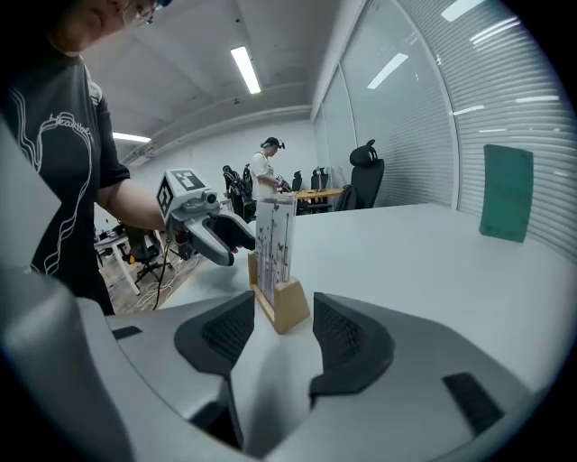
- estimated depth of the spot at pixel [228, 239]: 25.3 cm
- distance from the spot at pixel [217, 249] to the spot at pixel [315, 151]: 395.0 cm
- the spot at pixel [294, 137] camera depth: 333.5 cm
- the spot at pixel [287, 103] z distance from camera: 271.1 cm
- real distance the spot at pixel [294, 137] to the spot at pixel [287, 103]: 91.9 cm
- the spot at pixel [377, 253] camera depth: 25.5 cm
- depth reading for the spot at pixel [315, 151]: 339.4 cm
